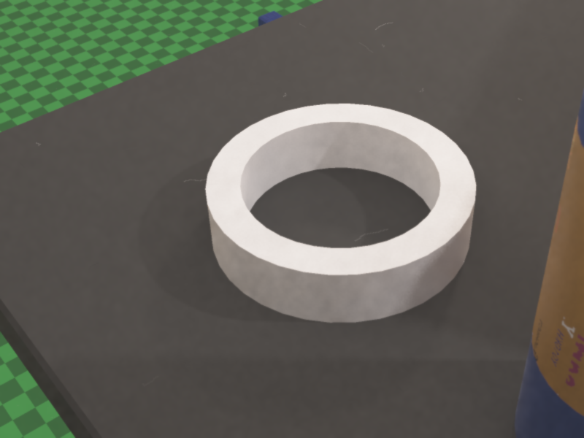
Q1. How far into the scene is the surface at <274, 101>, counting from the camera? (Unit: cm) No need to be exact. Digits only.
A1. 43

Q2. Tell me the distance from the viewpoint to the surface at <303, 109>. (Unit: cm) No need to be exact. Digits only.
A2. 38

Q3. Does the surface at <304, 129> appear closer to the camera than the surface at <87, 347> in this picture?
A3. no

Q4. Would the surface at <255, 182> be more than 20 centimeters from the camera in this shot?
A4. yes

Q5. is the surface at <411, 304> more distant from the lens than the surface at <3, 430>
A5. no

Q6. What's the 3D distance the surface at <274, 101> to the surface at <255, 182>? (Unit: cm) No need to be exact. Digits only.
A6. 7

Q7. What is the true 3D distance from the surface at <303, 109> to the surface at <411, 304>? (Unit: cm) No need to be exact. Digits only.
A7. 10

